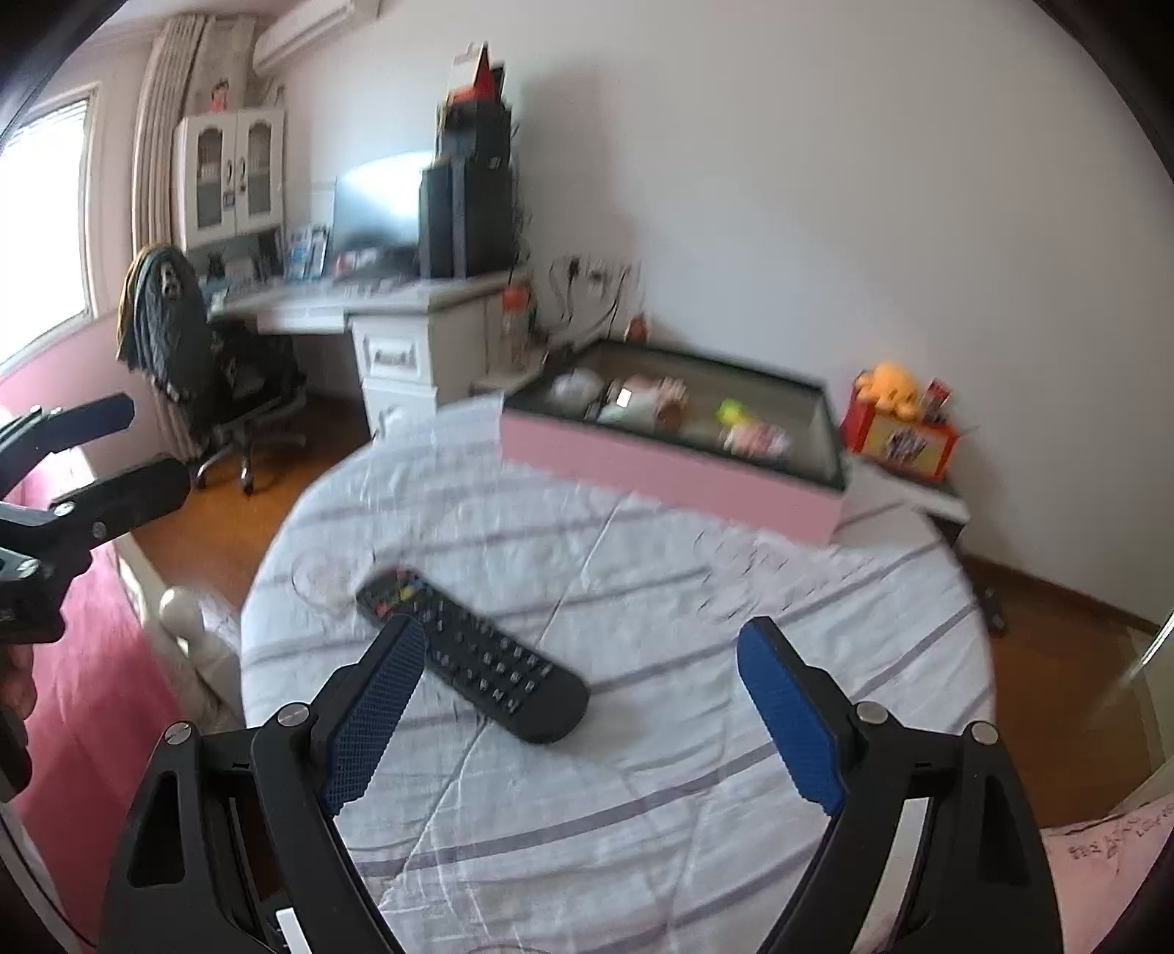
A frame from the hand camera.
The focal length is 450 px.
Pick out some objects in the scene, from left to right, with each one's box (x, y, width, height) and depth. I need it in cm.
1. black office chair: [195, 324, 112, 171]; 145.6 cm
2. white desk: [210, 272, 299, 163]; 106.9 cm
3. computer monitor: [327, 151, 108, 123]; 133.1 cm
4. black remote control: [357, 567, 232, 176]; 19.7 cm
5. black computer tower: [420, 157, 96, 121]; 104.0 cm
6. pink storage box: [501, 341, 344, 204]; 30.0 cm
7. red box: [841, 391, 118, 91]; 101.0 cm
8. orange plush toy: [855, 363, 66, 58]; 98.5 cm

